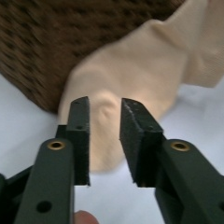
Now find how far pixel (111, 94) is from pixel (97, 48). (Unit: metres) Around 0.044 metres
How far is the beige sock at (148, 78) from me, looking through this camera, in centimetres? Around 16.8 centimetres
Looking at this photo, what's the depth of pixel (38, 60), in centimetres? Around 13.1 centimetres
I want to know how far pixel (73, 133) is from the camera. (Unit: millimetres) Around 72 millimetres
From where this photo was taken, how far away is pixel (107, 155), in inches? Around 5.2 inches
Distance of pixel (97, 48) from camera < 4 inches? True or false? False
